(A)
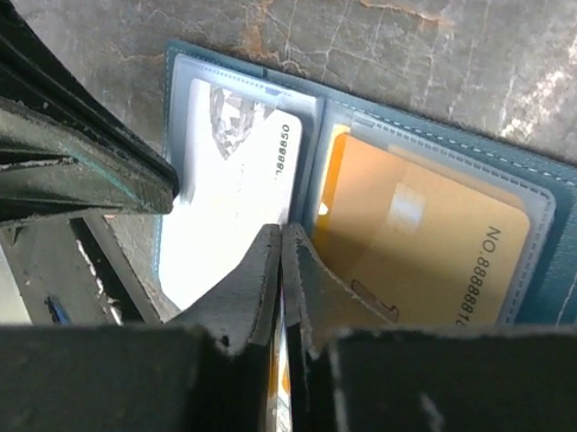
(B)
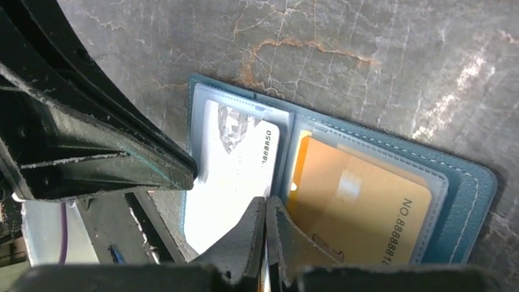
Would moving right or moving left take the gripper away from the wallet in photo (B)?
Left
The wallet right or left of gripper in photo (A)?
Right
